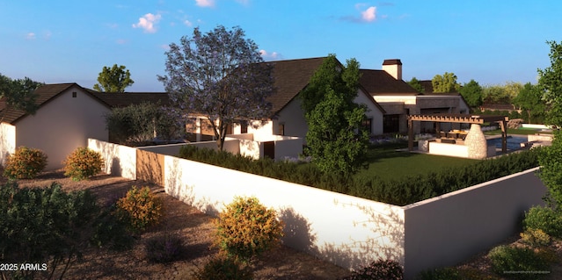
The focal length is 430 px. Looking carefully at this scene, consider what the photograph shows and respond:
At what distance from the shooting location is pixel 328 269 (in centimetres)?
1011

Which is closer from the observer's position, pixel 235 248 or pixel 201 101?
pixel 235 248

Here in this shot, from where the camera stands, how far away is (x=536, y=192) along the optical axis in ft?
48.5

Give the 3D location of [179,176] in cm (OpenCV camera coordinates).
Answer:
(-404, 148, 1700)

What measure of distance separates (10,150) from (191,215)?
15.5 m

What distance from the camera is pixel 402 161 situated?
89.2ft

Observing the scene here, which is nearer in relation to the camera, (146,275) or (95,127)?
(146,275)

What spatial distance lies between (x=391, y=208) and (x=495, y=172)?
25.0 feet

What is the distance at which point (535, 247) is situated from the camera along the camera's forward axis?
11.8m

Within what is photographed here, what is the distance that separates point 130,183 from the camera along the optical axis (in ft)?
66.1

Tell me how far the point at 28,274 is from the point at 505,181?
41.2 ft

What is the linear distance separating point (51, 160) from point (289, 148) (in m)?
14.0

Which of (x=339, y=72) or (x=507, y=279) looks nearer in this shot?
(x=507, y=279)

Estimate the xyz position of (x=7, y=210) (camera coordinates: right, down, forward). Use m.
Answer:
(-4.56, 1.17, 7.09)

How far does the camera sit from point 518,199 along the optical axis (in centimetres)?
1370

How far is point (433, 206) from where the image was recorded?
9927mm

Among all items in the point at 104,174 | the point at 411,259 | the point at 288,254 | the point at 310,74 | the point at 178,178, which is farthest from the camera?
the point at 310,74

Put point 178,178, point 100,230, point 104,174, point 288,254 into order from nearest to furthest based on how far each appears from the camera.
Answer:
point 100,230 → point 288,254 → point 178,178 → point 104,174

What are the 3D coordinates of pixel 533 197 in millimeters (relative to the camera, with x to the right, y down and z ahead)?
(8634, 1985, 14558)

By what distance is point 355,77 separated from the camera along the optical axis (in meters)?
19.0

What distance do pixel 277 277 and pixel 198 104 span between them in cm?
1639

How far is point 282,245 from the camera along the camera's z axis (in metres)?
11.8

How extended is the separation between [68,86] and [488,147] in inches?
1082
